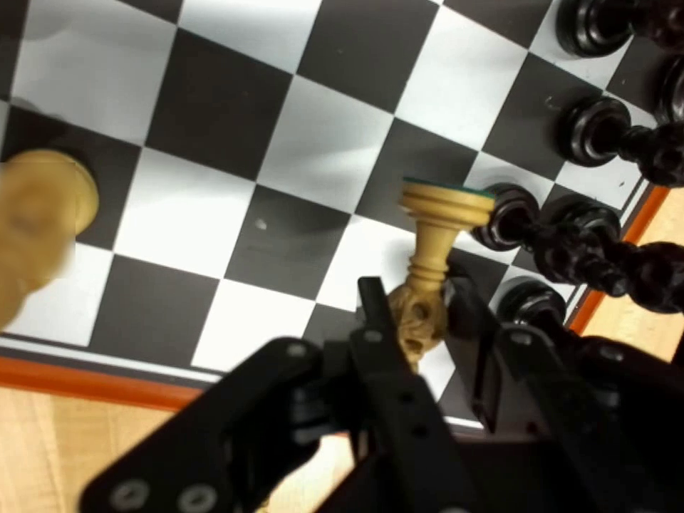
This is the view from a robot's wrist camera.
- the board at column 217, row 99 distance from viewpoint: 6.7 inches
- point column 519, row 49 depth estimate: 7.7 inches
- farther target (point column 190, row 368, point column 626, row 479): Point column 190, row 368
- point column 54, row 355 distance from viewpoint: 7.5 inches
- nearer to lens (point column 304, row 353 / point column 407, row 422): Point column 407, row 422
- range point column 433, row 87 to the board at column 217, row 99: 3.0 inches
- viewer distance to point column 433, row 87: 7.5 inches
